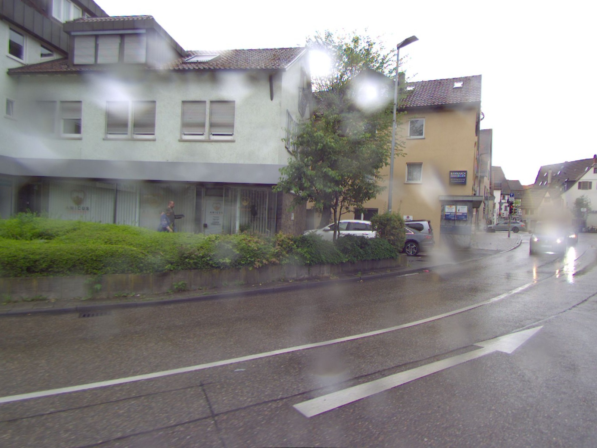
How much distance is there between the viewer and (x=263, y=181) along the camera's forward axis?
13.8 metres

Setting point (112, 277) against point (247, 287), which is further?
point (247, 287)

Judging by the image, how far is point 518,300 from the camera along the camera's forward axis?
297 inches

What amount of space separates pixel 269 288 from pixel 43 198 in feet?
40.0

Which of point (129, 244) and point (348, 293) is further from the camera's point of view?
point (348, 293)

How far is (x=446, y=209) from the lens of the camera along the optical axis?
75.8ft

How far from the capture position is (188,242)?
8613 mm

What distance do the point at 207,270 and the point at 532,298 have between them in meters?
7.13

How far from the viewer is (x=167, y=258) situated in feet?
26.5

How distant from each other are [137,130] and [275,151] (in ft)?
18.9

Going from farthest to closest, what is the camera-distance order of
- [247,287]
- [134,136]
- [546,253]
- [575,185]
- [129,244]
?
1. [575,185]
2. [546,253]
3. [134,136]
4. [247,287]
5. [129,244]

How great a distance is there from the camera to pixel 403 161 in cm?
2435

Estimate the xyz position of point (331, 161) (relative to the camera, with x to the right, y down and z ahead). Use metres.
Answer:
(0.99, -1.81, 11.09)

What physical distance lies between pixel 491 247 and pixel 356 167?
560 inches

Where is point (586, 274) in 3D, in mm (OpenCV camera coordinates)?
(9519, 1599, 12016)

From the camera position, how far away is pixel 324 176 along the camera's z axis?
10.5 metres

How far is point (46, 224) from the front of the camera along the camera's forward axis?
855 centimetres

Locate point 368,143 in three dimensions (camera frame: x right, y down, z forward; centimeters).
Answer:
(211, -232, 1101)

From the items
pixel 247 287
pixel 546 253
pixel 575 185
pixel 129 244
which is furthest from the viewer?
pixel 575 185

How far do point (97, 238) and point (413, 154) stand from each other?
20.6 metres

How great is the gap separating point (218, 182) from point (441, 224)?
15.0 meters

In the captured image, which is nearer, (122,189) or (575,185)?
(122,189)

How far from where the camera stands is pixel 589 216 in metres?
61.0
